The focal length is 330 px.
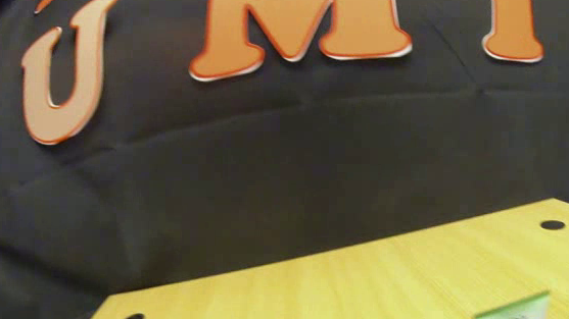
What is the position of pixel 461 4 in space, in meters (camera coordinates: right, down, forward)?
(0.319, -0.399, 0.555)

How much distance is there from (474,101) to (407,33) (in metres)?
0.216

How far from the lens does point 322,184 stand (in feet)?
2.047

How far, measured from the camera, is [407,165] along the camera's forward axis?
2.028ft

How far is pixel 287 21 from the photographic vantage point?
0.555 metres

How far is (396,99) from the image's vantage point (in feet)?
1.956

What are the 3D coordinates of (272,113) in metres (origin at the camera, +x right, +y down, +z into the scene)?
(-0.026, -0.094, 0.595)

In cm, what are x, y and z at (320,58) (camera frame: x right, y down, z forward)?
(5.1, -21.1, 57.9)

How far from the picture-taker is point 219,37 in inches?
22.03

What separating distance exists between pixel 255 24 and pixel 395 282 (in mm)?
571

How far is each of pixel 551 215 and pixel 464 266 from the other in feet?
1.078

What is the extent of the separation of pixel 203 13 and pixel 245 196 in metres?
0.406

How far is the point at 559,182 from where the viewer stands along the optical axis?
0.608 m

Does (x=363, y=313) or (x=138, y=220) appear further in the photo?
(x=138, y=220)

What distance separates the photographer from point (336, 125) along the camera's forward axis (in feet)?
1.978

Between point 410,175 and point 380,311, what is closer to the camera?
point 380,311

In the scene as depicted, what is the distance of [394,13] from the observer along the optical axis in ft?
1.823

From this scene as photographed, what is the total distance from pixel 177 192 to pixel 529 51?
2.620ft

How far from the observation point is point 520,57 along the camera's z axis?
0.545m

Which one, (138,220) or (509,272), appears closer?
(509,272)

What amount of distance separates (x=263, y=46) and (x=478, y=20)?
0.435 metres
